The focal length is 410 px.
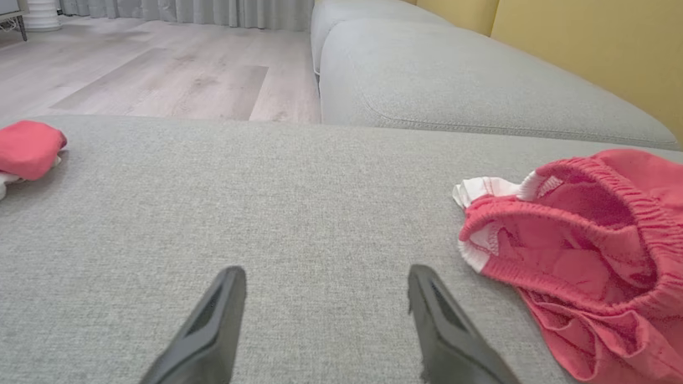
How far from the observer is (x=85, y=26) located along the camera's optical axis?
9.981 feet

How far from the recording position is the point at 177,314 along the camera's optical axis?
0.596 feet

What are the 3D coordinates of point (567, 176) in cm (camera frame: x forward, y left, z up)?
(23.3, -12.5, 0.8)

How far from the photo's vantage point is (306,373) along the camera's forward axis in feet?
0.532

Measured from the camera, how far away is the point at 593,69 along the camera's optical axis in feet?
3.296

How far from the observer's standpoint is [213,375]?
77 mm

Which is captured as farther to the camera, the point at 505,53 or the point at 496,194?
the point at 505,53

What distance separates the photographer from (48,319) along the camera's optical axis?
173 millimetres

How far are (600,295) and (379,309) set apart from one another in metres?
0.106

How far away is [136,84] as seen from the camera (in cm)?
182.5

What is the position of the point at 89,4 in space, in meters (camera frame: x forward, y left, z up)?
(3.390, 2.034, 1.517)

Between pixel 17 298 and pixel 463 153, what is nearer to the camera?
pixel 17 298

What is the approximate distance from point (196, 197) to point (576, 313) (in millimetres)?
226

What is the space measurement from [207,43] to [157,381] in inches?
119.33

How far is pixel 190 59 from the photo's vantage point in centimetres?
232.3

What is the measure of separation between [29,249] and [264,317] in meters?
0.139

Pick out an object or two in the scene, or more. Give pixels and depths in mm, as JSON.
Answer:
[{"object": "garment", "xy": [660, 277], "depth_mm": 165}]

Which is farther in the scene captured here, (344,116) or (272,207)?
(344,116)
